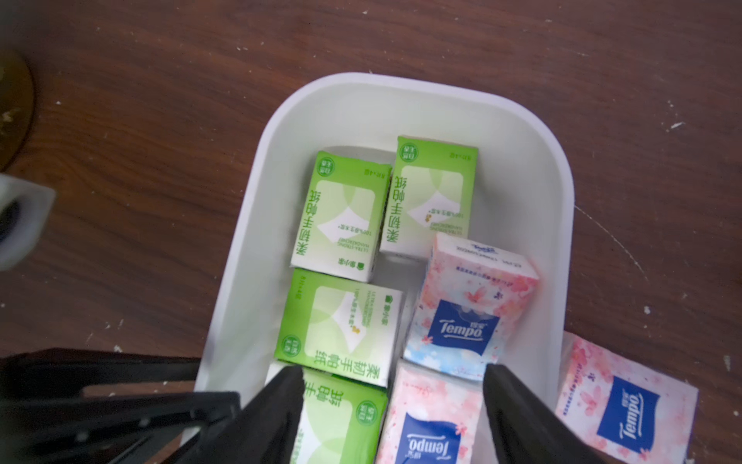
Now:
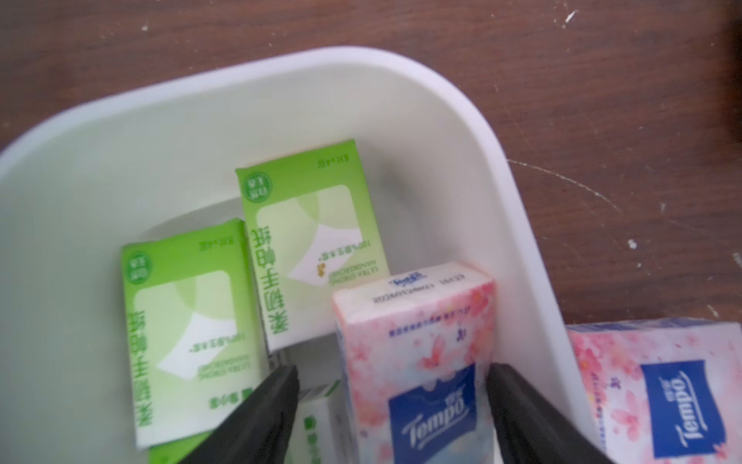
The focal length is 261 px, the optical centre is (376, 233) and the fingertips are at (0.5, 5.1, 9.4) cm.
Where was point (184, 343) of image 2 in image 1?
[336, 221]
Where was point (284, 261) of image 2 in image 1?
[408, 203]
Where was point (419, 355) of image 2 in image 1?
[467, 289]
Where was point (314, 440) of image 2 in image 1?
[387, 309]
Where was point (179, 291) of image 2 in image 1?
[344, 191]
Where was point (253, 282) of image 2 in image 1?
[386, 206]
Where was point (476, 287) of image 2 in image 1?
[522, 276]
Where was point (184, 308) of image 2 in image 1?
[343, 201]
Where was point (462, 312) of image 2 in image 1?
[505, 283]
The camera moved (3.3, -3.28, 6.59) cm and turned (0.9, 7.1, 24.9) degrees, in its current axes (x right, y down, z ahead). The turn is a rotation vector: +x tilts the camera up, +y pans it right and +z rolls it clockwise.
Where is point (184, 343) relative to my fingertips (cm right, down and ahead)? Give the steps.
In image 1: (336, 221)
Lens distortion: small
Without the rotation = (336, 221) rotated by (-0.9, -7.1, -24.9) degrees = (303, 250)
Parallax in x = 303 - 184 = 119 px
Pixels from centre = 303 - 376 = -73 px
Depth = (focal length * move right - pixels from centre * move ahead) / parallax = (261 * 3.3 - (-73) * 6.59) / 119 = (861.3 - (-481.07)) / 119 = 1342.37 / 119 = 11.3 cm
Right of the camera: about -8.4 cm
Down from the camera: about 4.5 cm
From the fingertips = (right, down, depth) - fingertips = (-8.4, 4.5, 11.3) - (0.5, 5.1, 9.4) = (-8.9, -0.6, 1.9) cm
Would the fingertips close on that exact spot? no
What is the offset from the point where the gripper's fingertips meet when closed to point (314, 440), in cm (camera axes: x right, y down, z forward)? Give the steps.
In image 1: (387, 309)
Lens distortion: small
Without the rotation = (387, 309) rotated by (-0.9, -7.1, -24.9) degrees = (387, 308)
Parallax in y = 308 - 440 = -132 px
Pixels from centre = 308 - 233 = 75 px
Depth = (focal length * move down - pixels from centre * move ahead) / parallax = (261 * (-3.28) - 75 * 6.59) / (-132) = (-856.08 - 494.25) / (-132) = -1350.33 / (-132) = 10.2 cm
Right of the camera: about -2.5 cm
Down from the camera: about 7.6 cm
From the fingertips = (right, down, depth) - fingertips = (-2.5, 7.6, 10.2) - (0.5, 5.1, 9.4) = (-3.0, 2.5, 0.8) cm
Would the fingertips close on that exact spot? no
